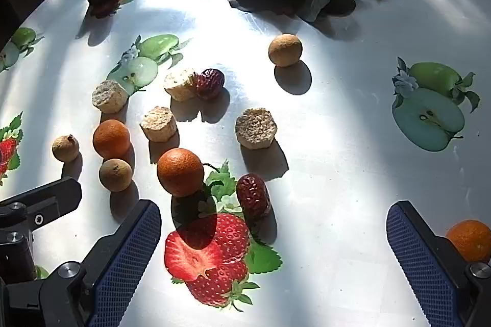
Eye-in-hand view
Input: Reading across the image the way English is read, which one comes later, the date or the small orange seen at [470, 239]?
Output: The small orange.
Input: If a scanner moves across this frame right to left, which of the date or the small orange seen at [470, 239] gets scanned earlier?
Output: The small orange.
